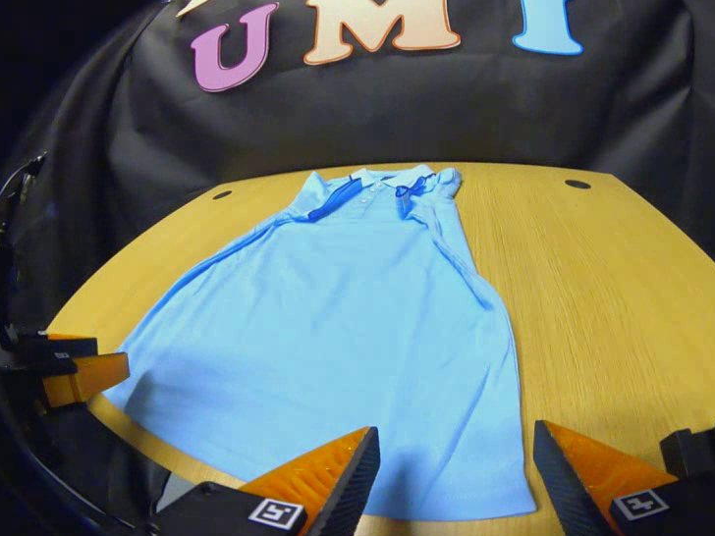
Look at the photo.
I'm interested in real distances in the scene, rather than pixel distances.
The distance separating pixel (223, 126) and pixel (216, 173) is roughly 17 centimeters.
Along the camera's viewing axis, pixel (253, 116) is 70 centimeters out.
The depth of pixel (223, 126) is 70 centimeters.
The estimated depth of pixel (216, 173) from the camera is 82 centimeters.
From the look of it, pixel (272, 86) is 65 centimeters from the camera.
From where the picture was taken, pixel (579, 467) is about 7 centimeters away.
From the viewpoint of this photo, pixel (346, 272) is 34 centimeters away.
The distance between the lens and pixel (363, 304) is 29 centimeters.
